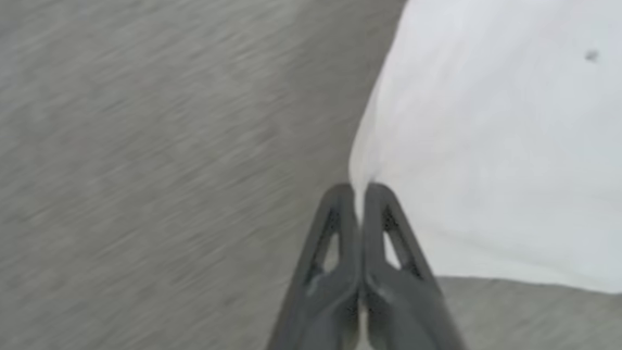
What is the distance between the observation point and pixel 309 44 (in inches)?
5.80

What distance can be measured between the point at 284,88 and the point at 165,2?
41 millimetres

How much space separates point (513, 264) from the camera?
0.15 m

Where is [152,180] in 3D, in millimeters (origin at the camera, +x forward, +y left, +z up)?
(149, 42, -1)

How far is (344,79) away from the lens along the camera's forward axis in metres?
0.15

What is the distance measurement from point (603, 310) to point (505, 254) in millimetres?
33

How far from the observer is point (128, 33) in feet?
0.49

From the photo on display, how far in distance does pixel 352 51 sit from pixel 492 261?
0.230 ft

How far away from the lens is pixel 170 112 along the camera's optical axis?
0.488ft

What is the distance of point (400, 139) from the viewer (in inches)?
5.37

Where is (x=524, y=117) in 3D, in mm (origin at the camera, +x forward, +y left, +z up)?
(139, -57, 15)

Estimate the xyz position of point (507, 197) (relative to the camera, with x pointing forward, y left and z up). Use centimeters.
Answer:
(14.3, -5.3, -0.6)

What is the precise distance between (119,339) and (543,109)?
0.13 meters

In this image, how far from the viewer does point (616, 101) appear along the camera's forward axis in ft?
0.46

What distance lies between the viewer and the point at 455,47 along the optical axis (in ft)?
0.45

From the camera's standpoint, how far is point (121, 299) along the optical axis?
5.91 inches

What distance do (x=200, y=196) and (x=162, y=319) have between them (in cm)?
3.4

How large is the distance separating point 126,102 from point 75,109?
14 mm
